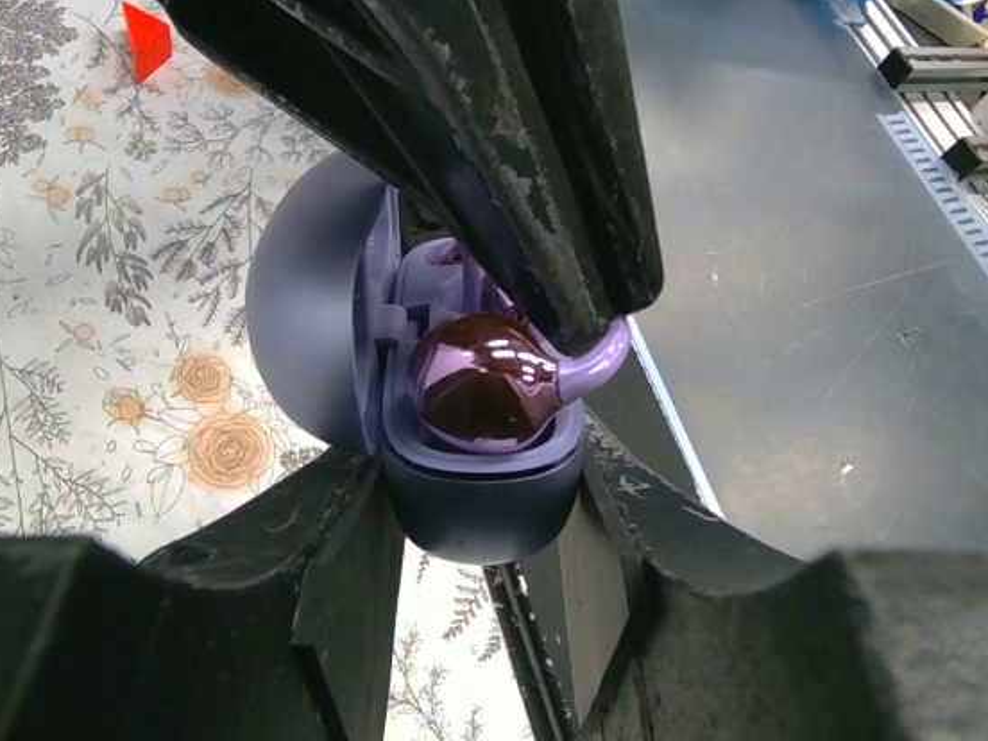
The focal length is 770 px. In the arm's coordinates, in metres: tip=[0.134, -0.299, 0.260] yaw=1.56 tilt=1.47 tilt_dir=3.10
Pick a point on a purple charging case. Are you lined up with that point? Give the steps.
Purple charging case: pixel (344, 294)
Spot straight below the gripper: (481, 416)
Offset right in the image ≈ -0.030 m
Offset up in the image ≈ -0.013 m (measured parallel to the ground, though from here the point appears above the landing spot)
Image right, in the arm's axes = (cos(yaw), sin(yaw)) = (cos(1.56), sin(1.56)) = (0.011, 1.000)
Image up, in the arm's axes = (-sin(yaw), cos(yaw)) = (-1.000, 0.011)
Move = offset right * image right + offset up * image up = -0.030 * (0.011, 1.000) + (-0.013) * (-1.000, 0.011) = (0.013, -0.030) m
New position = tip + move = (0.134, -0.299) + (0.013, -0.030) = (0.147, -0.329) m
Length of the move = sqrt(0.013^2 + (-0.030)^2) = 0.033 m
Lined up (within 0.02 m)? 0.033 >= 0.02, so no
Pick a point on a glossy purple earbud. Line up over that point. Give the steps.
Glossy purple earbud: pixel (491, 387)
Spot straight below the gripper: (481, 416)
Offset right in the image ≈ -0.012 m
Offset up in the image ≈ -0.024 m (measured parallel to the ground, though from here the point appears above the landing spot)
Image right, in the arm's axes = (cos(yaw), sin(yaw)) = (cos(1.56), sin(1.56)) = (0.011, 1.000)
Image up, in the arm's axes = (-sin(yaw), cos(yaw)) = (-1.000, 0.011)
Move = offset right * image right + offset up * image up = -0.012 * (0.011, 1.000) + (-0.024) * (-1.000, 0.011) = (0.024, -0.012) m
New position = tip + move = (0.134, -0.299) + (0.024, -0.012) = (0.158, -0.311) m
Length of the move = sqrt(0.024^2 + (-0.012)^2) = 0.027 m
Lined up before the move (within 0.02 m)? 0.027 >= 0.02, so no
